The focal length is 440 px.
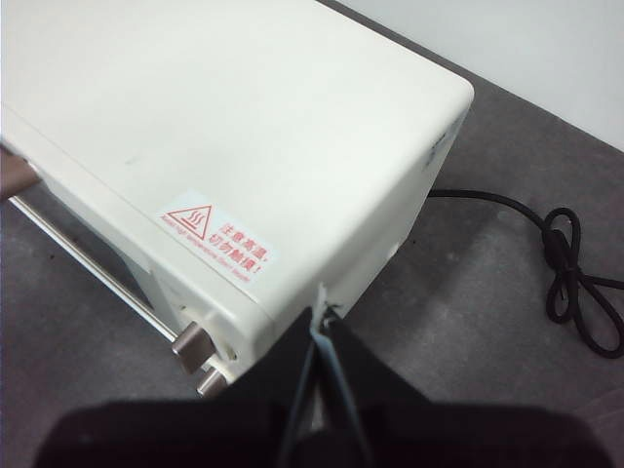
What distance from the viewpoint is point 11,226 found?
41.1 cm

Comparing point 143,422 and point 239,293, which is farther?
point 239,293

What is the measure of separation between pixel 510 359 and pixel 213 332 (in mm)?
293

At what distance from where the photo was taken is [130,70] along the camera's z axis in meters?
0.24

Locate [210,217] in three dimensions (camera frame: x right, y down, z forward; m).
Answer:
(-0.049, -0.007, 0.196)

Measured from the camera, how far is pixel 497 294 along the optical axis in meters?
0.42

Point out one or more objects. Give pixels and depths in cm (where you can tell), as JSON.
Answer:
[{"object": "cord", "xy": [570, 283]}, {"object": "oven", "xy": [195, 118], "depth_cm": 22.5}]

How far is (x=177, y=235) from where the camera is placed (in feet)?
0.62

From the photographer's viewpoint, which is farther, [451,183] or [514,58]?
[514,58]

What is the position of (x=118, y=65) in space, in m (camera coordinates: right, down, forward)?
(-0.109, -0.090, 0.239)

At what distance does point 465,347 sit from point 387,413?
364mm

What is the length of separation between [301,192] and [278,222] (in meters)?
0.02

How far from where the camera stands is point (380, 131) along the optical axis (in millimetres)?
233

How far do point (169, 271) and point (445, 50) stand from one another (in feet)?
1.84

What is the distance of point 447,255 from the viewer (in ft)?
1.45

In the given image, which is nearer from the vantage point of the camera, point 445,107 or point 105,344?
point 445,107

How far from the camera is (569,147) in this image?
542 mm

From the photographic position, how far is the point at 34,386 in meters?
0.34
